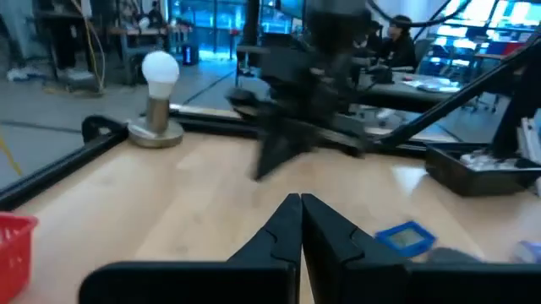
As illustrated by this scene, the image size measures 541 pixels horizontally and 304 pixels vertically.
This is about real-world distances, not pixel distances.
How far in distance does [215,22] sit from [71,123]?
8.582 ft

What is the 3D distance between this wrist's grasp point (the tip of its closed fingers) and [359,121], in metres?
0.187

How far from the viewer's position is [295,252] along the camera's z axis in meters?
0.062

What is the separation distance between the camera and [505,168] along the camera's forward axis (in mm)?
447

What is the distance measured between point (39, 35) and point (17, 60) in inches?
22.48

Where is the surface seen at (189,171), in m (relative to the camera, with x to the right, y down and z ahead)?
(-0.125, 0.025, 0.413)

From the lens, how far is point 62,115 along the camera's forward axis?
8.580ft

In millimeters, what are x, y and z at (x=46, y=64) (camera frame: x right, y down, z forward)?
(-2867, -1150, 3439)

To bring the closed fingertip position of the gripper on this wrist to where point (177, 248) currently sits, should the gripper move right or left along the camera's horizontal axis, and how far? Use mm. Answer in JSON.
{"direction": "left", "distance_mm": 106}

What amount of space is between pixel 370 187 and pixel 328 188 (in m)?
0.070

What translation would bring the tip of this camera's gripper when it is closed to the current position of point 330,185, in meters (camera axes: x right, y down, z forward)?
(0.077, 0.027, 0.309)

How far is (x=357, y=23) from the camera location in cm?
27.4

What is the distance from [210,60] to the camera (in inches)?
174.02

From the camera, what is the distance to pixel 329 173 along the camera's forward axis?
45.3cm

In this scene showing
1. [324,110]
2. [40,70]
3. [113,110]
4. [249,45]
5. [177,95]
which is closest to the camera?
[324,110]

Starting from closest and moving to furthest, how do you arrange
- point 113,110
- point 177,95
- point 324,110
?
point 324,110 → point 113,110 → point 177,95

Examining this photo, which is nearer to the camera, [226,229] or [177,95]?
[226,229]

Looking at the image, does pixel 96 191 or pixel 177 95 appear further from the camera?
pixel 177 95

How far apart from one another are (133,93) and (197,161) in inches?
143.09

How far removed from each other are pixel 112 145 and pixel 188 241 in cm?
27.5

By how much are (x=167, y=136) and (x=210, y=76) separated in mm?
4164

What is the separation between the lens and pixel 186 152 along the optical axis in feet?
1.547

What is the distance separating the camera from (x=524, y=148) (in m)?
0.482

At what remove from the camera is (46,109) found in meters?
2.735

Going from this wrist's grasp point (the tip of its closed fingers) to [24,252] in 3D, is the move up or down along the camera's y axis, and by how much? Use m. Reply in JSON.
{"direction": "down", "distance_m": 0.055}

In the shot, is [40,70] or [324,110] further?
[40,70]

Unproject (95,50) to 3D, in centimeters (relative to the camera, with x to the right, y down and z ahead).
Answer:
(-223.1, -131.8, 340.5)
